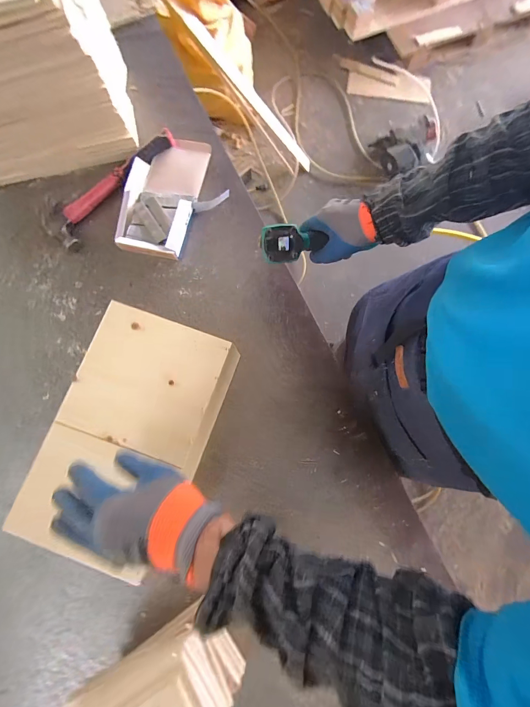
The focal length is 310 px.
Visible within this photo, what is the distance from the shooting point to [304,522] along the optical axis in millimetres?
540

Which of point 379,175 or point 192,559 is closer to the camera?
point 192,559

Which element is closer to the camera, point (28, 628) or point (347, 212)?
point (347, 212)

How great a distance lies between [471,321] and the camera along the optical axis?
30.0 centimetres

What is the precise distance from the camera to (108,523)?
0.31 meters

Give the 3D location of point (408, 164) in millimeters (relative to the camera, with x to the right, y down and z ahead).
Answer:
(686, -898, 1464)

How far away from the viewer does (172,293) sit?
2.054ft

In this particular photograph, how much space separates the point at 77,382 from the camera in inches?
18.64

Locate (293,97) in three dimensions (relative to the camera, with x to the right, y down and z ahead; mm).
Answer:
(155, -1368, 1643)

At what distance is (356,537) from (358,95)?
2.00 metres

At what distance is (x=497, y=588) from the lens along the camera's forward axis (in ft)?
4.05

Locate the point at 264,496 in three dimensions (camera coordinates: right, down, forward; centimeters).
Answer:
(0.0, 24.9, 55.4)

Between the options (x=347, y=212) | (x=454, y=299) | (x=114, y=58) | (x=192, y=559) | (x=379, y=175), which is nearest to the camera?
(x=192, y=559)

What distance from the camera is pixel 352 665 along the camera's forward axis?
0.24 metres

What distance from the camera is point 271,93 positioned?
1.66 meters

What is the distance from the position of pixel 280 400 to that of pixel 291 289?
8.80 inches

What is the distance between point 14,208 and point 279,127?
1155 mm

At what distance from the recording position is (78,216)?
65.3cm

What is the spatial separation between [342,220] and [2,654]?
35.00 inches

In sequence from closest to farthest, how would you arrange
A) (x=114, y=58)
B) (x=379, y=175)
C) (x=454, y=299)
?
(x=454, y=299) < (x=114, y=58) < (x=379, y=175)

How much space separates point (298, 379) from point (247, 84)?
1.27m

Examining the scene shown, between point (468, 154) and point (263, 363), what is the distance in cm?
42.2
